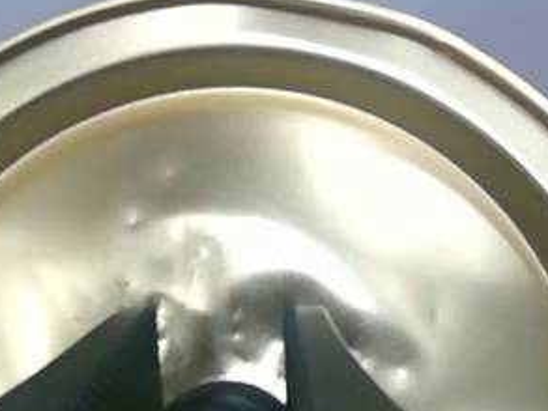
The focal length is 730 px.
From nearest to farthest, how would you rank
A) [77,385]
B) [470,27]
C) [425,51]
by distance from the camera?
[77,385], [425,51], [470,27]

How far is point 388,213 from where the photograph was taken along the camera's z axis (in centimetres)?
14.7

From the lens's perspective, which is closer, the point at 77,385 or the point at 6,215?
the point at 77,385

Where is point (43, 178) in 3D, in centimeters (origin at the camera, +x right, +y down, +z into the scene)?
(-4.7, -0.6, 15.1)

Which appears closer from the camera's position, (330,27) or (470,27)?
(330,27)

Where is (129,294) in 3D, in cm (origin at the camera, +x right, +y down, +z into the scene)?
(-2.8, 1.7, 14.7)

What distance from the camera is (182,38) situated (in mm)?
144

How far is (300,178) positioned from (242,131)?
0.61 inches

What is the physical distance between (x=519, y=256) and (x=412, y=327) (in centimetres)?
2.6

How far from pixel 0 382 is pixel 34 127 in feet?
0.166

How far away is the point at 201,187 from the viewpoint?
150 millimetres

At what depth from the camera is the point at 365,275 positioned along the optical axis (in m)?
0.146

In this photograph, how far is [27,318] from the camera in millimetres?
147

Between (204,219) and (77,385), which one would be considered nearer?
(77,385)

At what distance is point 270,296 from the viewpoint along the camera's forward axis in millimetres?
145

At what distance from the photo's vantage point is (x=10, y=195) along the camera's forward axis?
15.1 centimetres

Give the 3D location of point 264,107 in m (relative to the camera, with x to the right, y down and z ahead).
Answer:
(-0.002, -0.021, 0.151)

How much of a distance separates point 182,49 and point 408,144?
0.050 m

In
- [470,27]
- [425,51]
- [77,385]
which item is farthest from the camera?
[470,27]

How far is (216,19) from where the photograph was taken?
0.144 metres

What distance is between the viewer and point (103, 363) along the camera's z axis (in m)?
0.100

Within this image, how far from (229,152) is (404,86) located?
38 mm

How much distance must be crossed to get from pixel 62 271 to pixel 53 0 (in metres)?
0.162
